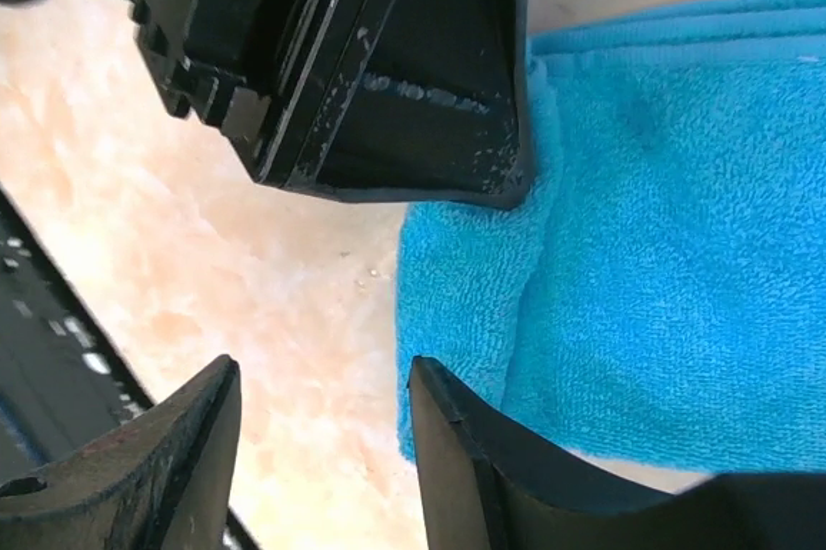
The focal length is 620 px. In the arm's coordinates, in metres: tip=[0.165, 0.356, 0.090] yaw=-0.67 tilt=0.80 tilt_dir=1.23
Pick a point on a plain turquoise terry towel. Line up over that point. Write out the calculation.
Plain turquoise terry towel: at (690, 315)
Going straight down, the gripper lands at: (399, 315)
Offset right in the image ≈ 0.088 m
Offset up in the image ≈ 0.008 m
Image right, in the arm's axes = (cos(yaw), sin(yaw)) = (cos(-0.67), sin(-0.67)) = (0.784, -0.621)
Image up, in the arm's axes = (-sin(yaw), cos(yaw)) = (0.621, 0.784)
Move = offset right × image right + offset up × image up = 0.088 × (0.784, -0.621) + 0.008 × (0.621, 0.784) = (0.074, -0.048) m
New position = tip + move = (0.165, 0.356) + (0.074, -0.048) = (0.239, 0.308) m
Length of the move = √(0.074² + (-0.048)²) = 0.088 m
Already lined up (within 0.02 m)? 0.088 ≥ 0.02, so no
